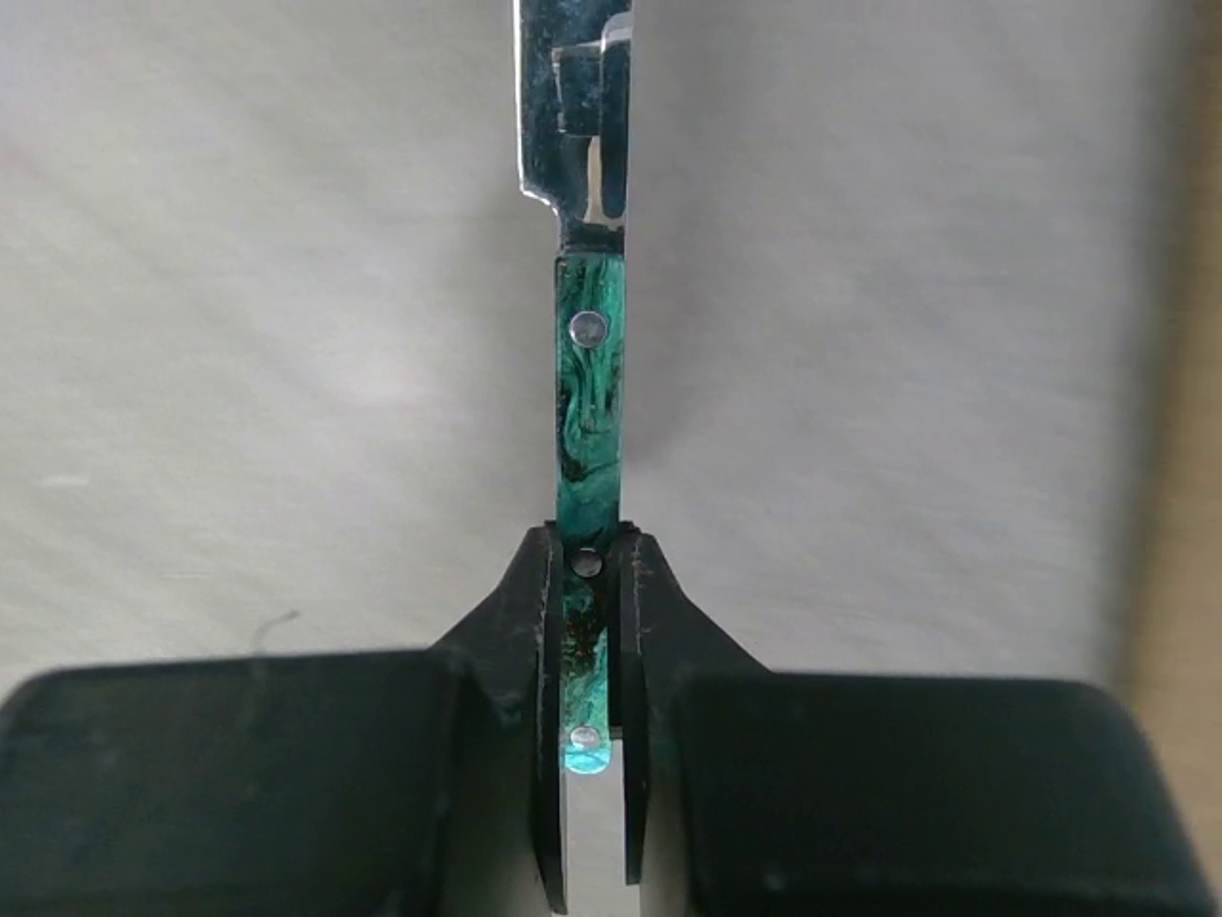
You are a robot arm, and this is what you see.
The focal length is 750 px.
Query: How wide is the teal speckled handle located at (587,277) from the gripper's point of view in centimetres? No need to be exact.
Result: 1 centimeter, roughly.
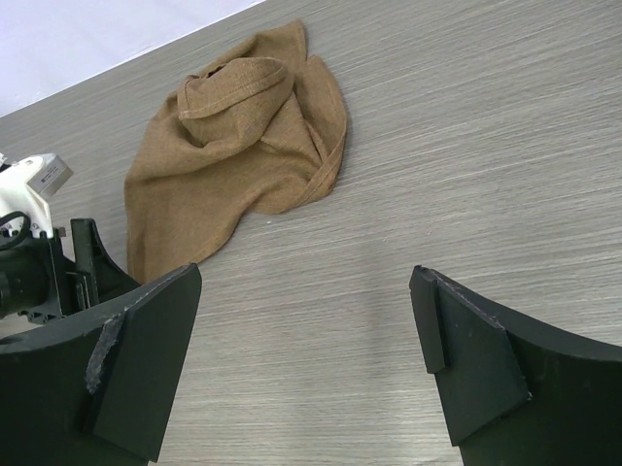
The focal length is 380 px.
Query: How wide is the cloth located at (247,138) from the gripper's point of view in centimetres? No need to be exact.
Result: 14 centimeters, roughly.
